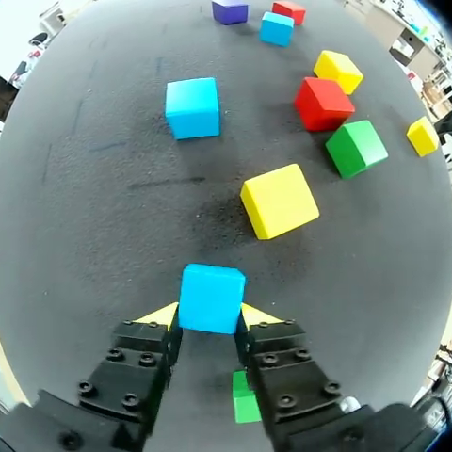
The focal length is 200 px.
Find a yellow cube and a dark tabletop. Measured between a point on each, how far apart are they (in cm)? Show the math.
Yellow cube: pixel (280, 201), depth ≈ 9.0 cm
Dark tabletop: pixel (85, 235), depth ≈ 13.3 cm
Difference in the image plane ≈ 13.1 cm
Depth difference = 13.3 - 9.0 = 4.3 cm
Total distance = sqrt(difference in the image plane^2 + depth difference^2) = sqrt(13.1^2 + 4.3^2) = 13.8 cm
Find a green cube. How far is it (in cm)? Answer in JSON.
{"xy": [246, 397], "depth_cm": 8.6}
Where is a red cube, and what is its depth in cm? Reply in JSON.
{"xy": [323, 103], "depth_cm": 9.2}
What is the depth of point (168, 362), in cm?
7.1
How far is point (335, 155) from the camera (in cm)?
11.3
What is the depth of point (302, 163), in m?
0.121
